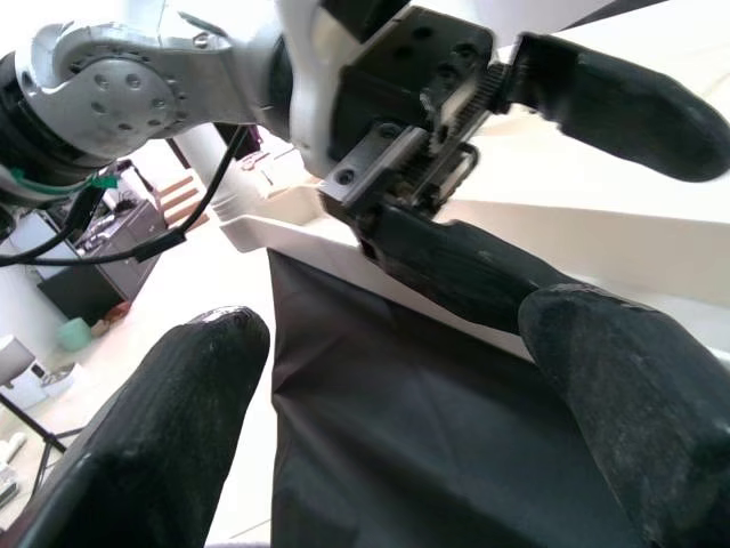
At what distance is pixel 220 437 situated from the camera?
2.99 inches

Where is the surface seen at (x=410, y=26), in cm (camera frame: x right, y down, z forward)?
(1.3, -7.1, 13.4)

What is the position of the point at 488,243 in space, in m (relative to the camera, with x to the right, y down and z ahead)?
(0.030, -0.006, 0.114)

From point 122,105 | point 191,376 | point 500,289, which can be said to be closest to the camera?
point 191,376

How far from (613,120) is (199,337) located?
127 mm

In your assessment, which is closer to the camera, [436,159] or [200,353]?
[200,353]

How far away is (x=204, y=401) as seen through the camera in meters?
0.072

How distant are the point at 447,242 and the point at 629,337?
0.051 metres

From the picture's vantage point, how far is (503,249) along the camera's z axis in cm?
11.3

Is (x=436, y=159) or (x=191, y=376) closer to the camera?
(x=191, y=376)

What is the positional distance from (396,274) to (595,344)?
62 mm

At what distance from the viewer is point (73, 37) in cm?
17.1

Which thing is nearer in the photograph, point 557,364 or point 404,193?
point 557,364

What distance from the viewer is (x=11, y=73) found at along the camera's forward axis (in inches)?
7.65

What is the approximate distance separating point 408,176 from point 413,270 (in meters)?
0.033

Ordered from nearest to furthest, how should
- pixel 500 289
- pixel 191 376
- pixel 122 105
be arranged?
pixel 191 376
pixel 500 289
pixel 122 105

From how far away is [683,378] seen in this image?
0.061 m

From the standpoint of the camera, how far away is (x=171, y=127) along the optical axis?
19.8 cm

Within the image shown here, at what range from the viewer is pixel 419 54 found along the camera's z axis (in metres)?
0.131

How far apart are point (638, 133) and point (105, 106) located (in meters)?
0.194

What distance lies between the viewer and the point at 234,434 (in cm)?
8.2

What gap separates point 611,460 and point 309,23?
119 mm

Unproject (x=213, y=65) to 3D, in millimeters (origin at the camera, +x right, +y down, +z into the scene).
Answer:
(-56, -74, 168)
